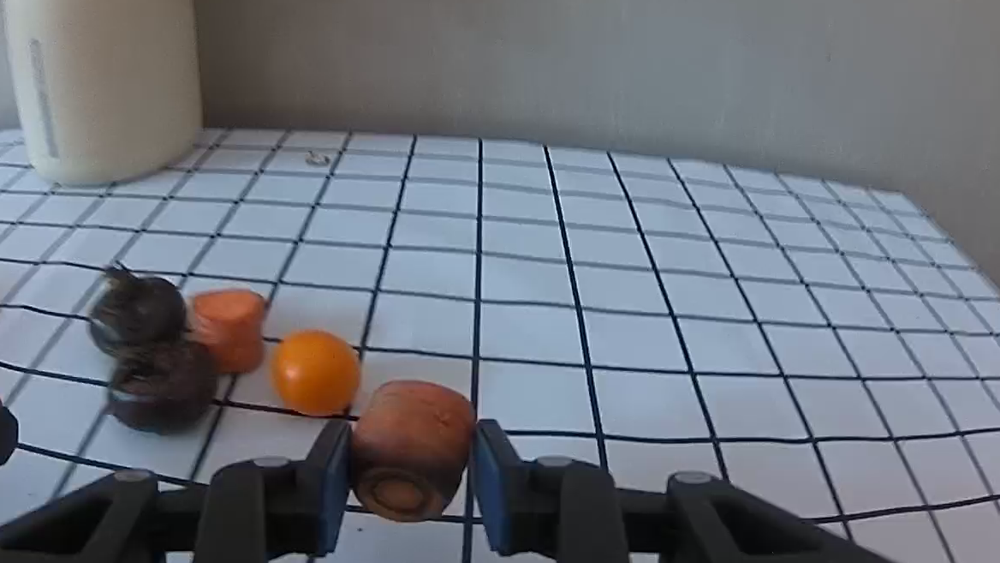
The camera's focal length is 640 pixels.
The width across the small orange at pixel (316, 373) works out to 3.2 cm.
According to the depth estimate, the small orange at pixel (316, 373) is 22.3 cm from the camera.
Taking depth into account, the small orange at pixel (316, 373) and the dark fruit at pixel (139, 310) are 8.3 cm apart.
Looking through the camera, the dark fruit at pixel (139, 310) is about 24.5 cm away.
